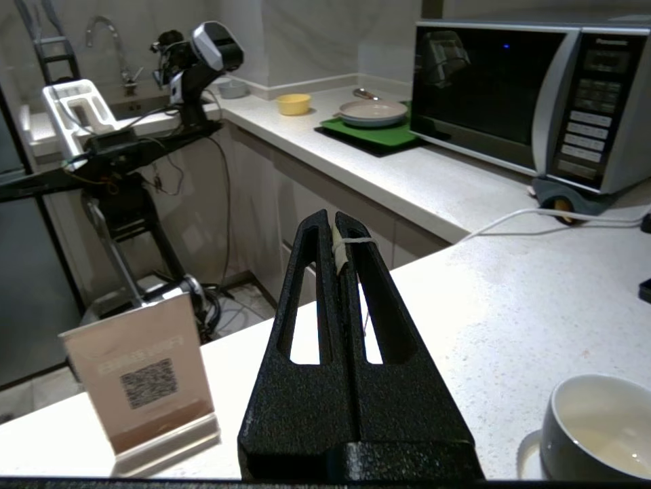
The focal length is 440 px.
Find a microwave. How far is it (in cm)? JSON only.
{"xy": [571, 96], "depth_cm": 72.8}
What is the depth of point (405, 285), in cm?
61.8
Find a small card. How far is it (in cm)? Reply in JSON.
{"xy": [134, 350], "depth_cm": 36.8}
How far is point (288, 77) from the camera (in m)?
1.62
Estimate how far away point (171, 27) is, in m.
1.83
